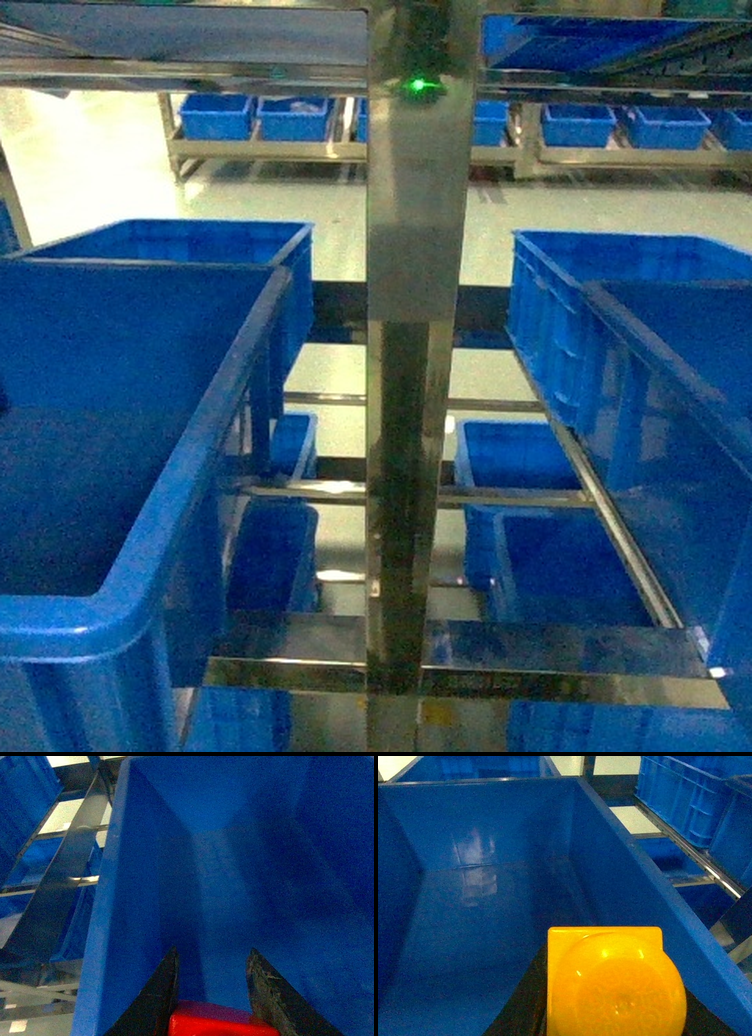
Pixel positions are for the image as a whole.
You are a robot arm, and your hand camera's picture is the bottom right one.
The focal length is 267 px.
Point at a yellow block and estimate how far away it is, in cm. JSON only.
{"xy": [614, 988], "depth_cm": 6.3}
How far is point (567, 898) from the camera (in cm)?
48.8
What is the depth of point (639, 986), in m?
0.06
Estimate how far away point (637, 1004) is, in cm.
6.2
